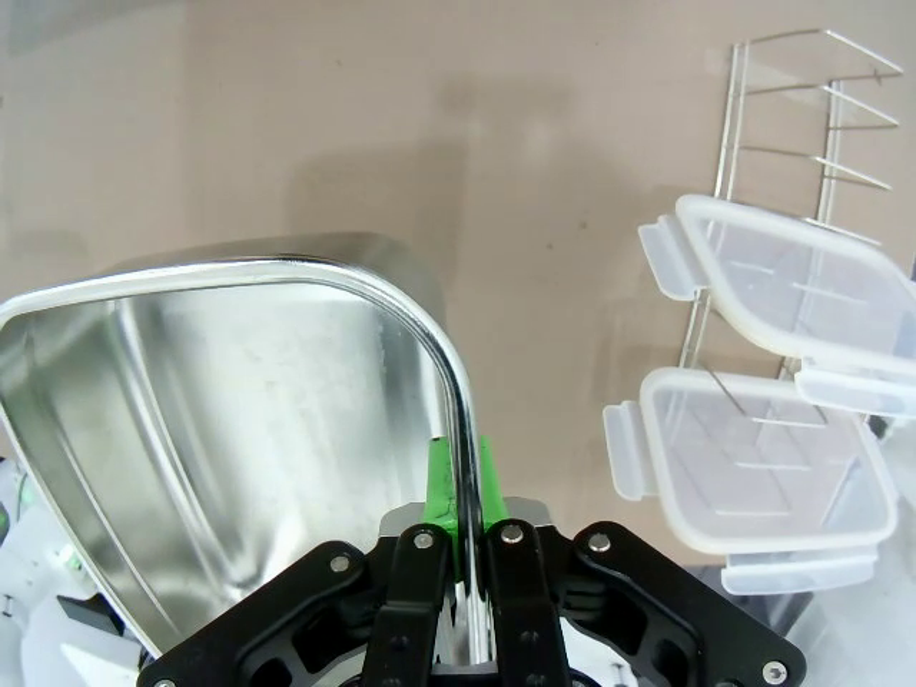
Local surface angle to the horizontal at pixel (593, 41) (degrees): 0
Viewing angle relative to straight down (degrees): 21
